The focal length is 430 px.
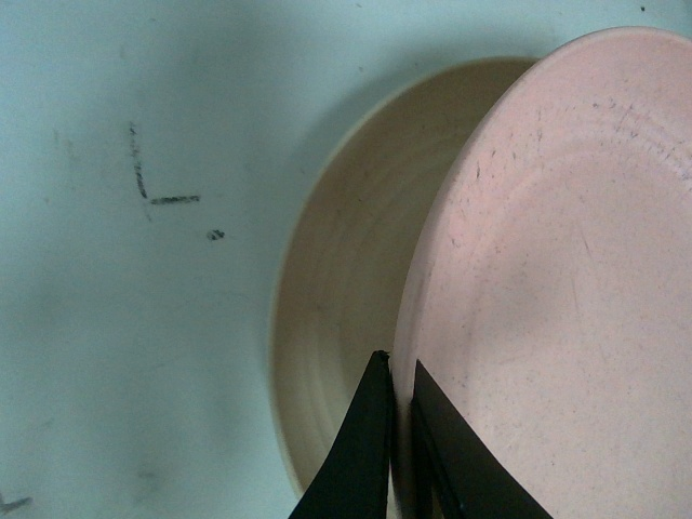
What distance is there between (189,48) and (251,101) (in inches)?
1.16

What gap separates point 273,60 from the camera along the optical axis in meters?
0.171

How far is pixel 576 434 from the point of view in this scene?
0.451 ft

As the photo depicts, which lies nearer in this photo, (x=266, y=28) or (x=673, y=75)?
(x=673, y=75)

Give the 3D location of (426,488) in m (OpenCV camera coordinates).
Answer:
(0.014, 0.039, 0.075)

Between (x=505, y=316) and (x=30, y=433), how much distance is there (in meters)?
0.153

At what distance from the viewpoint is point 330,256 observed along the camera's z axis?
0.519ft

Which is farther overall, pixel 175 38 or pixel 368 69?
pixel 368 69

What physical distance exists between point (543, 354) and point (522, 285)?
2.2 cm

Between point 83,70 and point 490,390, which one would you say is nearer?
point 490,390

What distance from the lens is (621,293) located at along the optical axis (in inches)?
5.91

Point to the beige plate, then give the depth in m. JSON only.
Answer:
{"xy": [336, 303], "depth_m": 0.159}

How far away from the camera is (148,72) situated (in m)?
0.157

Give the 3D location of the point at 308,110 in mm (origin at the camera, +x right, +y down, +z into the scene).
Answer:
(-15, -62, 173)

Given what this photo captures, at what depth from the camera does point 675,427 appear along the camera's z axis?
6.22 inches

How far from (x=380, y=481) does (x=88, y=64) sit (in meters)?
0.166

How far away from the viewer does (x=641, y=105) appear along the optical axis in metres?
0.152

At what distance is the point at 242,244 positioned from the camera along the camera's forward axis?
161 mm
